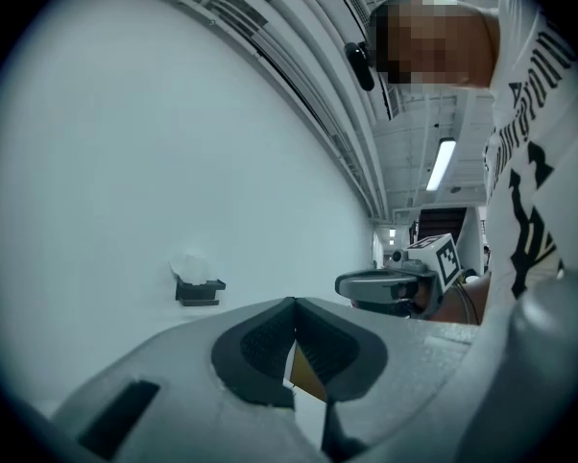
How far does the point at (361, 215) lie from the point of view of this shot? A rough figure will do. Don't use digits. nine feet
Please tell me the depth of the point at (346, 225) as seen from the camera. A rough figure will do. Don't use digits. seven feet
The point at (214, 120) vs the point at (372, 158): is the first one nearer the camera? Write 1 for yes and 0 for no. 1
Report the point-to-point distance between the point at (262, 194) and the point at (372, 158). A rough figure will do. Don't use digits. five feet
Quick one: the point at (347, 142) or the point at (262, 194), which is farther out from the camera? the point at (347, 142)
